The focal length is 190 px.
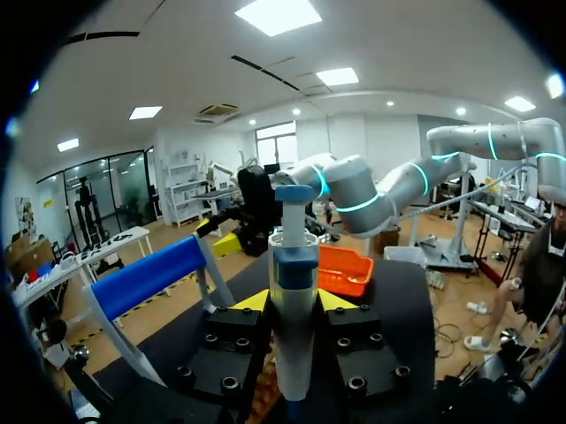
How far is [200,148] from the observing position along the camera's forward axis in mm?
4511

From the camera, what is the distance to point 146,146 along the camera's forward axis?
3.90 m

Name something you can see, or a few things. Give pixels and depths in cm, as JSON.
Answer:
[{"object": "pipette", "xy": [292, 292], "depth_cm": 9.0}]

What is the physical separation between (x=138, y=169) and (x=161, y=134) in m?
1.56

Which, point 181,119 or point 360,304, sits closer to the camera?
point 360,304

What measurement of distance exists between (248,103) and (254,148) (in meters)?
2.67

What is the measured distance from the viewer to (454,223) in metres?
2.91

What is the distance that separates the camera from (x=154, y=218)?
4.71 m

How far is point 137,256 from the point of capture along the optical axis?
2.45m

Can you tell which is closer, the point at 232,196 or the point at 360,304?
the point at 360,304

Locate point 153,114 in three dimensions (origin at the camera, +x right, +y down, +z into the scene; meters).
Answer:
(-2.726, -2.097, 2.470)

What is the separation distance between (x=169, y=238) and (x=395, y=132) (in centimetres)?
600.7

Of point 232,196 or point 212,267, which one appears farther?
point 232,196

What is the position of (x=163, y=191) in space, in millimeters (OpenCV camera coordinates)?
(-3245, -751, 3869)

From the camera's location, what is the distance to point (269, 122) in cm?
522.1

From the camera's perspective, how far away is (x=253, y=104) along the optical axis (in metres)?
3.61

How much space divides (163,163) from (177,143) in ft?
2.22

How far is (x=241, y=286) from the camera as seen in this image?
0.61 meters
